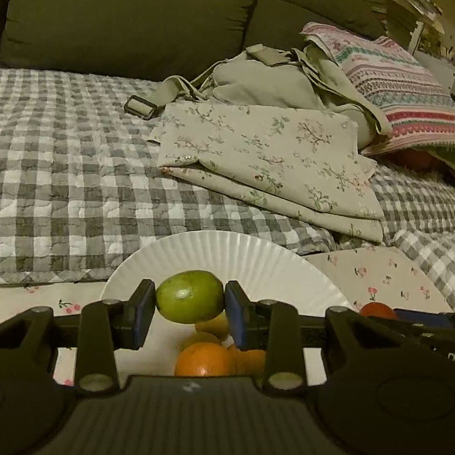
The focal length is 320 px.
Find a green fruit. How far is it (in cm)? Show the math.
Position in the image: (190, 296)
Edge pixels: (188, 271), (191, 323)
Apparent size = sqrt((191 - 188)^2 + (323 - 271)^2) = 52 px
True size: about 2.5 cm
Distance = focal length * true size / apparent size = 320 * 2.5 / 52 = 15.4 cm
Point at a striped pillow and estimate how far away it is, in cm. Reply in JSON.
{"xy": [422, 112], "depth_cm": 46.5}
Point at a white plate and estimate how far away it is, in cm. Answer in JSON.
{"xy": [268, 271], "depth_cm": 28.5}
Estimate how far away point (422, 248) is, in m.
0.34
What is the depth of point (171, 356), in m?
0.22
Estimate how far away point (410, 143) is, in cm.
45.6
